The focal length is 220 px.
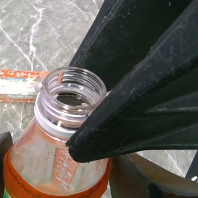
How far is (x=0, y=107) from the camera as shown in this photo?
41.5 centimetres

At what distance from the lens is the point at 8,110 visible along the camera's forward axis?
0.42 metres

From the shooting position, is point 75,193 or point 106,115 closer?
point 106,115

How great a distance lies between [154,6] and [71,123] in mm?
53

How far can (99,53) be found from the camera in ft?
0.31

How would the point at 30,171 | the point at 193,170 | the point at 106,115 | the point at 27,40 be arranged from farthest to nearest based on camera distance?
1. the point at 27,40
2. the point at 193,170
3. the point at 30,171
4. the point at 106,115

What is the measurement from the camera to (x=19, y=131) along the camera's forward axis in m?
0.40

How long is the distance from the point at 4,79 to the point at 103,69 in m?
0.33

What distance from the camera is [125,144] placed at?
8.8 centimetres

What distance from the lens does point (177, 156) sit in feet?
1.53

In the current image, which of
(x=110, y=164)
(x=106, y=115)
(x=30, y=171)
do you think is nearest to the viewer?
(x=106, y=115)

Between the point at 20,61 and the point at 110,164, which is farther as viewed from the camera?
the point at 20,61

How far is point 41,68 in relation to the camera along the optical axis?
0.49 metres

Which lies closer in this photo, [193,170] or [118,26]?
[118,26]

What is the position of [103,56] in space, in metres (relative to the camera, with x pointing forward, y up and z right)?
(0.095, 0.018, 0.002)

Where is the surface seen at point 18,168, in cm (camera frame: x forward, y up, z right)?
(10.2, -3.4, -4.0)

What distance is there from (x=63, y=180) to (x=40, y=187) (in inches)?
0.45

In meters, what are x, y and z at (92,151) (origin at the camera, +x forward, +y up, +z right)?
(0.086, -0.021, -0.002)

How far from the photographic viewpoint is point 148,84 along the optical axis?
64 mm

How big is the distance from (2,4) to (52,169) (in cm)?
59.3

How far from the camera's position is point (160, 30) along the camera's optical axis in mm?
93

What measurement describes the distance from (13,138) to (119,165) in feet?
1.08

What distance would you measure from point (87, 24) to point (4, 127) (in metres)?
0.36
